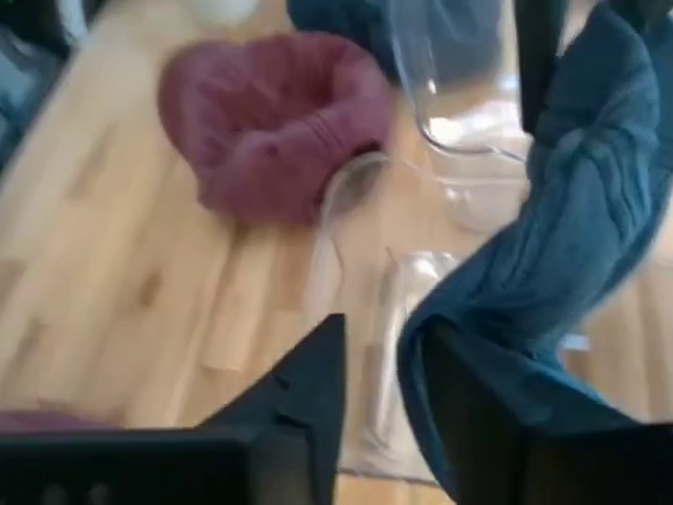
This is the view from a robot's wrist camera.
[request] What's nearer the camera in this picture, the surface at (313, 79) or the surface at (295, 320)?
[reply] the surface at (295, 320)
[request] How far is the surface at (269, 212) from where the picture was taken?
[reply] 37.1cm
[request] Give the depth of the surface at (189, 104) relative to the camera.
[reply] 40.8cm
